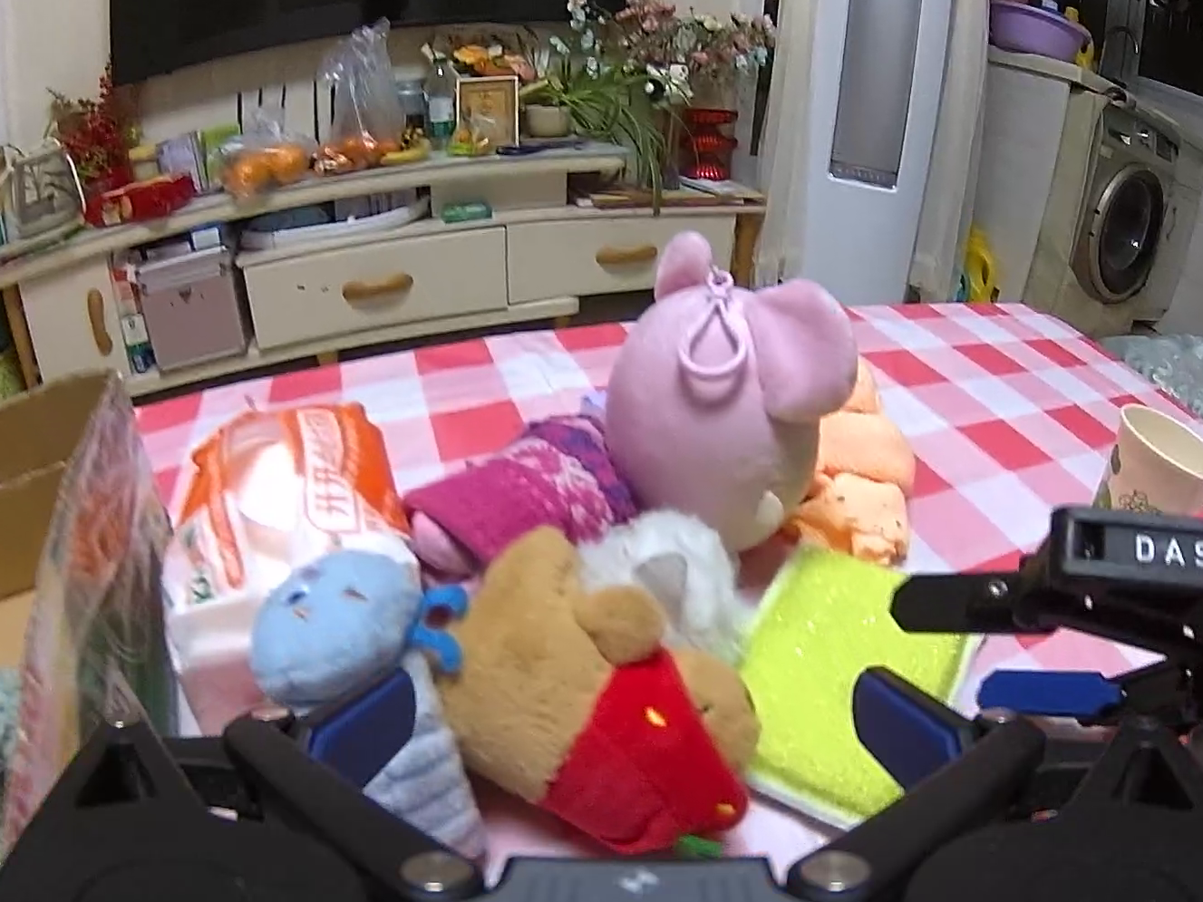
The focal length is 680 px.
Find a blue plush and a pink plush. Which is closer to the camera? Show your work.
Blue plush: at (347, 621), depth ≈ 14.5 cm
Pink plush: at (724, 379), depth ≈ 22.8 cm
Depths: 14.5 < 22.8
Closer: blue plush
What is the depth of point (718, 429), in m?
0.235
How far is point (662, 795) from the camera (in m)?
0.162
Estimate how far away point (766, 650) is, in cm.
23.5
